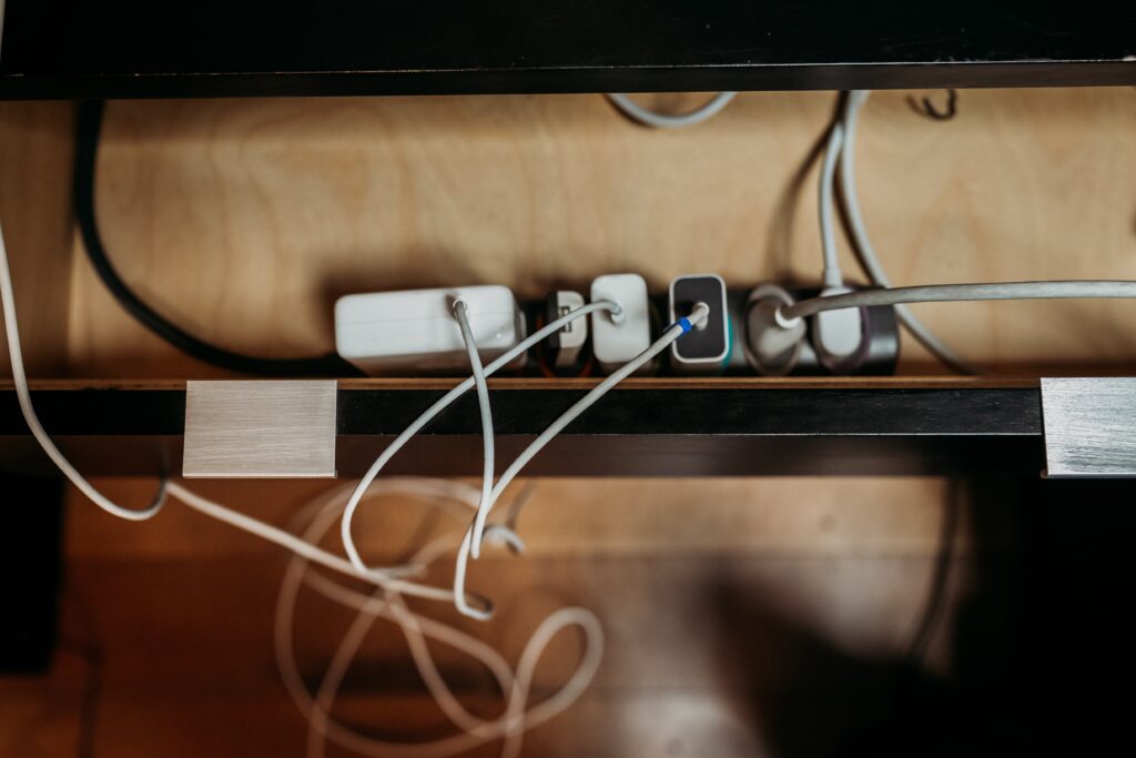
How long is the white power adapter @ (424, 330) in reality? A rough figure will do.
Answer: around 8 centimetres
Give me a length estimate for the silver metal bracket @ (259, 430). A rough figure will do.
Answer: It comes to about 6 centimetres.
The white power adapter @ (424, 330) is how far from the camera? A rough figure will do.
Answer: 44 centimetres, roughly.
